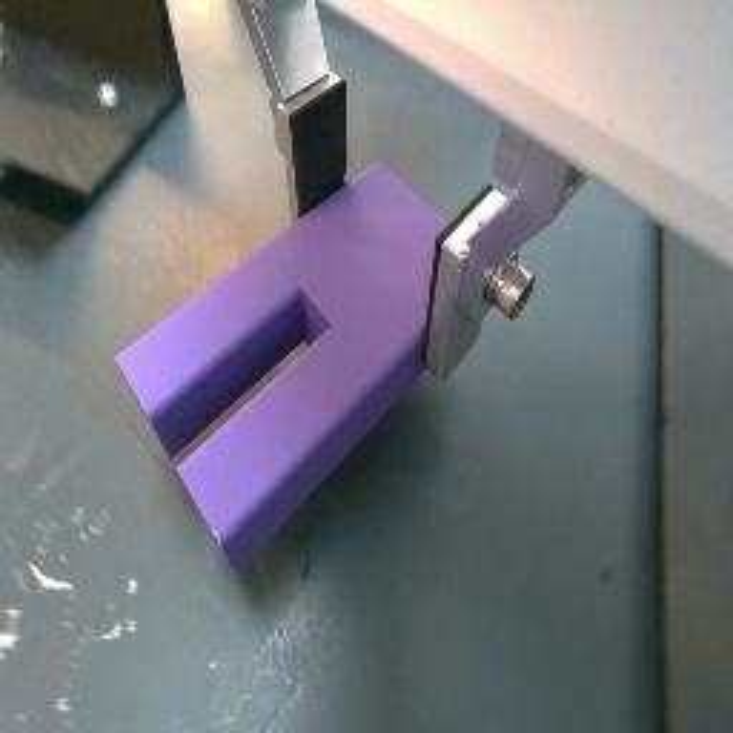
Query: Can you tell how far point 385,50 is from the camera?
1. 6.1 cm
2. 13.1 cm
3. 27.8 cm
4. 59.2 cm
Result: 3
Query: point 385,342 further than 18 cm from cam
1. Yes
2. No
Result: 2
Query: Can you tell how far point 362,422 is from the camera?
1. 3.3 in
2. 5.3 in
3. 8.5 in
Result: 2
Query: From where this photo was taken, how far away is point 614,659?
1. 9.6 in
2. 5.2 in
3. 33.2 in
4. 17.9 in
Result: 2
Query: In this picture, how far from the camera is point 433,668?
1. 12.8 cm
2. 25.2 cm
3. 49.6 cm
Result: 1
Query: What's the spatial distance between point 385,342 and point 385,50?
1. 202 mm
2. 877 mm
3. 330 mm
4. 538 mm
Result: 1
